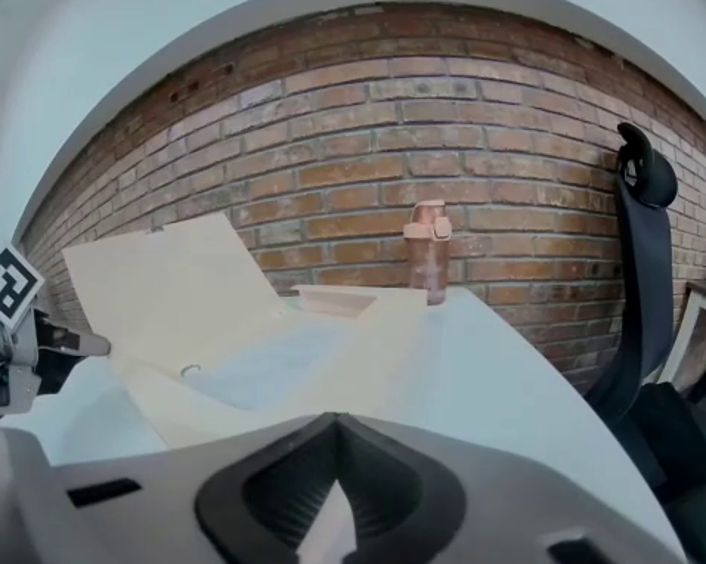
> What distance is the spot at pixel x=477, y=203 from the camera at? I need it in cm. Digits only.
44.6
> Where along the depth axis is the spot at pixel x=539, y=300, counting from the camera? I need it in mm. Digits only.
477
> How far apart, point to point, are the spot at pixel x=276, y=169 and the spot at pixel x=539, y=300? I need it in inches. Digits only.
28.0
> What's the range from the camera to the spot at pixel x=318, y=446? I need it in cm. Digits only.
7.8
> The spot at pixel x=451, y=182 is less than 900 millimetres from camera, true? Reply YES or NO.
YES
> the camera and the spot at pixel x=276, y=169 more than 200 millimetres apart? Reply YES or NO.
YES
